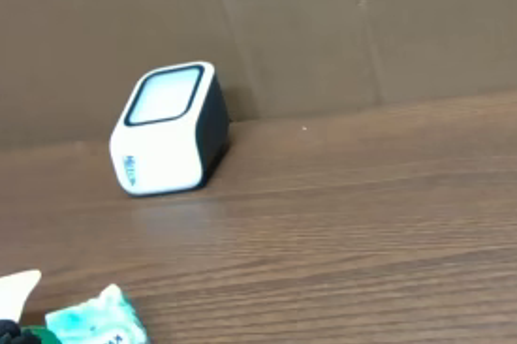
**Question:** Looking at a transparency of this image from its reverse side, is the Kleenex pack near <96, 328> to the left or right?
(A) right
(B) left
**Answer:** A

**Question:** If a banner gradually covered the image from the top down, which of the rounded white scanner near <172, 130> or the Kleenex pack near <96, 328> would be hidden first?
(A) the rounded white scanner
(B) the Kleenex pack
**Answer:** A

